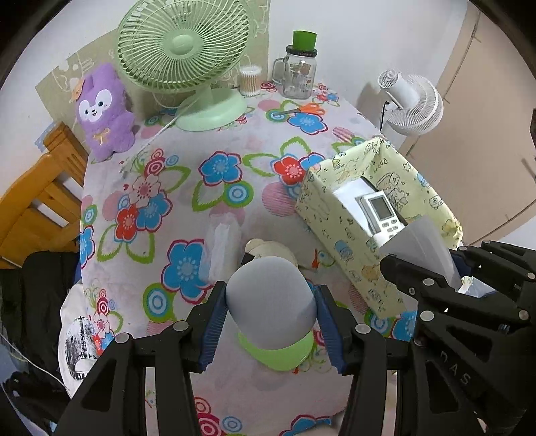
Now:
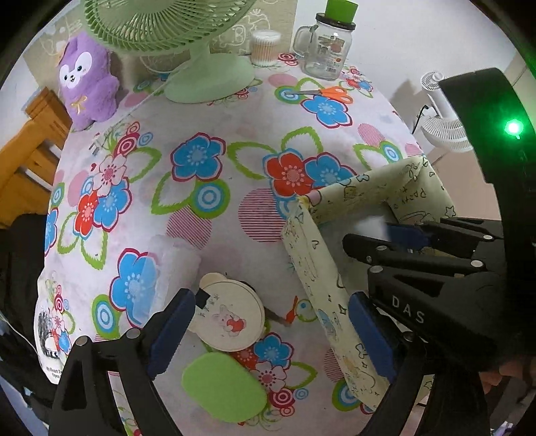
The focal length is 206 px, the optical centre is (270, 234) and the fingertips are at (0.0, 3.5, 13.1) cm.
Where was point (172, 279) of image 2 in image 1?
[227, 246]
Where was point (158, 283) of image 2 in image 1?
[214, 252]
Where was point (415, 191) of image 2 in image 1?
[380, 160]
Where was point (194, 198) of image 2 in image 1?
[226, 195]
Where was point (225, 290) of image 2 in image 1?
[265, 249]
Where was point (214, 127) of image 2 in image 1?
[228, 146]
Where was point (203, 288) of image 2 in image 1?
[248, 251]
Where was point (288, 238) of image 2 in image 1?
[304, 202]
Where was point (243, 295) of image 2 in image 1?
[279, 250]
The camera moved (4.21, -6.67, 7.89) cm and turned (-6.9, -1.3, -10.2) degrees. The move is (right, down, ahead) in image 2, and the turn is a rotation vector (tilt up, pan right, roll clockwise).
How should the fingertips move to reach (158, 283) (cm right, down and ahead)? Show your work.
Same point in image 1: (214, 252)
Lens distortion: too large to triangulate
Depth by eye: about 14.9 cm
Right of the camera: about -9.2 cm
Down from the camera: about 4.1 cm
From the fingertips = (right, down, depth) - fingertips = (-9.2, 4.1, 14.9) - (0.0, 3.5, 13.1) = (-9.2, 0.6, 1.8) cm
Between the fingers? no
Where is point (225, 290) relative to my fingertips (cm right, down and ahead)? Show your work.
Same point in image 1: (265, 249)
Lens distortion: small
Without the rotation = (265, 249) rotated by (6.9, 1.3, 10.2) degrees = (269, 224)
Parallax in y = 224 - 290 = -66 px
Pixels from centre = 224 - 234 = -10 px
Depth = (focal length * move down - pixels from centre * move ahead) / parallax = (206 * (-6.67) - (-10) * 7.89) / (-66) = (-1374.02 - (-78.9)) / (-66) = -1295.12 / (-66) = 19.6 cm
Right of the camera: about -4.4 cm
Down from the camera: about 5.6 cm
From the fingertips = (right, down, depth) - fingertips = (-4.4, 5.6, 19.6) - (0.0, 3.5, 13.1) = (-4.4, 2.1, 6.5) cm
Between the fingers? no
